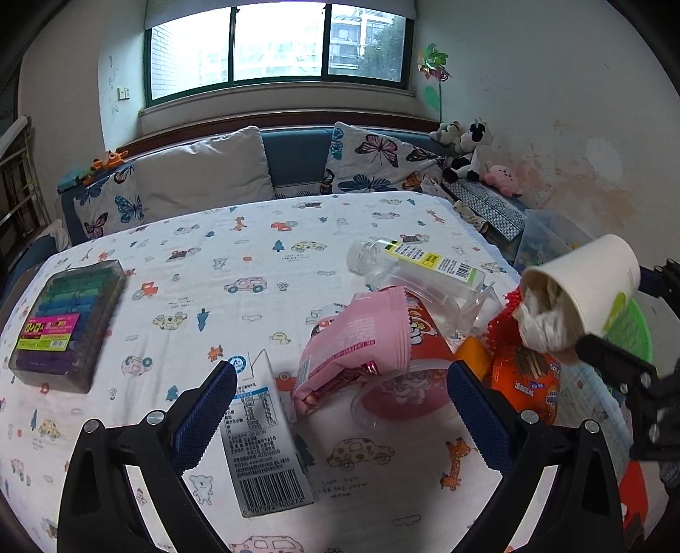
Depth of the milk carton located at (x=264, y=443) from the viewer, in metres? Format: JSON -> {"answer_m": 0.124}
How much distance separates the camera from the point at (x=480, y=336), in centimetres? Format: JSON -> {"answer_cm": 24.1}
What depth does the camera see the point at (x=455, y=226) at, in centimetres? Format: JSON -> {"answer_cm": 46.6}
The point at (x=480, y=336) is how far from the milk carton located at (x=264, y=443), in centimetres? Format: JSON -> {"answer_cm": 22.6}
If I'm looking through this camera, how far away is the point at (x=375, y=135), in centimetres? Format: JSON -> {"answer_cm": 105.1}
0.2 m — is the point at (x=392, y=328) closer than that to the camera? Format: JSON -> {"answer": true}
